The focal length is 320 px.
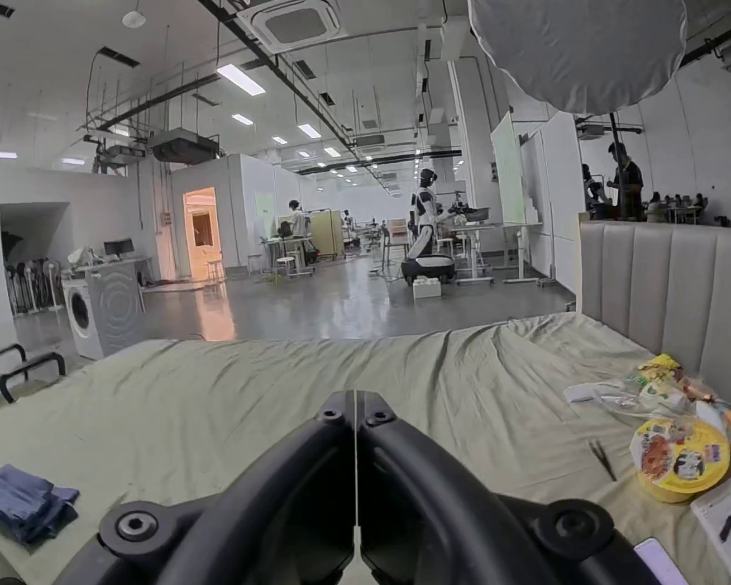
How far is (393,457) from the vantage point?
7.7cm

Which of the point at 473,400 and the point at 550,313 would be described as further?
the point at 550,313

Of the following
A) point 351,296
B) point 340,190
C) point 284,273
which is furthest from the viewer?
point 340,190

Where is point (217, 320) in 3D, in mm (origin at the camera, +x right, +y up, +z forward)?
(-1795, -376, 3597)

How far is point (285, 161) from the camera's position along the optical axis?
7289 mm

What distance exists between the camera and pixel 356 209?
719.6 cm

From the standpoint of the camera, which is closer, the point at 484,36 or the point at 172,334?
the point at 484,36

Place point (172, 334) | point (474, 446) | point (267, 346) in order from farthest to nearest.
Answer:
point (172, 334), point (267, 346), point (474, 446)

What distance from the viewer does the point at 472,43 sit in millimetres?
4545

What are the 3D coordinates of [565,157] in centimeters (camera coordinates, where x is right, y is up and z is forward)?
(186.9, 118.7, 237.0)

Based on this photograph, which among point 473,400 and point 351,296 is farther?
point 351,296

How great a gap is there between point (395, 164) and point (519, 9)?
6627mm

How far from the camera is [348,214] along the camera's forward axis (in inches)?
285.04

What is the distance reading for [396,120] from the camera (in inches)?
285.75

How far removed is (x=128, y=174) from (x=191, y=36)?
13.080ft

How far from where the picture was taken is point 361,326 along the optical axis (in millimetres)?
2979

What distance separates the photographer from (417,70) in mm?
6074

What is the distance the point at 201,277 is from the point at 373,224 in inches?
167.76

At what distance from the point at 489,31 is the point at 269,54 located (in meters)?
4.624

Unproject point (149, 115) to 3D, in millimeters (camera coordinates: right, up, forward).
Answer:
(-5395, 4251, 5812)

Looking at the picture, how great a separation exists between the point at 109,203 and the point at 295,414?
8.114m

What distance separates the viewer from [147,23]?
3.319 m

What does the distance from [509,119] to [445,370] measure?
3.817 m
